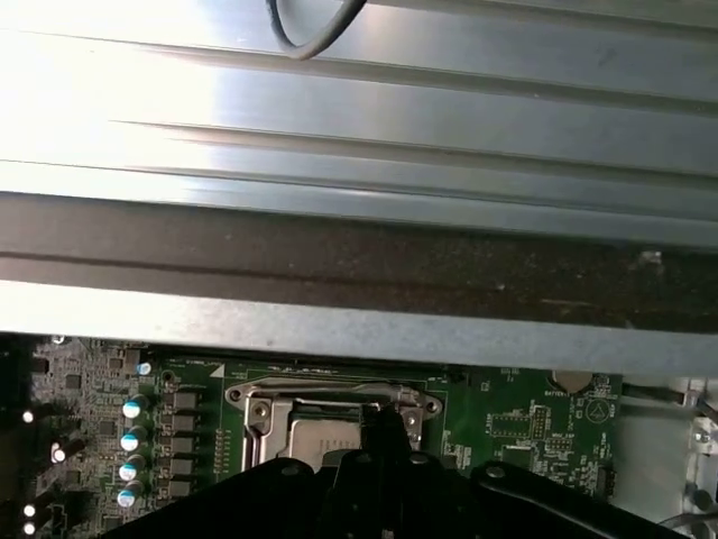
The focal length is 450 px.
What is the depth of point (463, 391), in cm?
21.9
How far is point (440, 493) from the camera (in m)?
0.09
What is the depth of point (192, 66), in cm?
21.8
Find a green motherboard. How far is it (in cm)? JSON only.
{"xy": [168, 421], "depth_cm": 21.1}
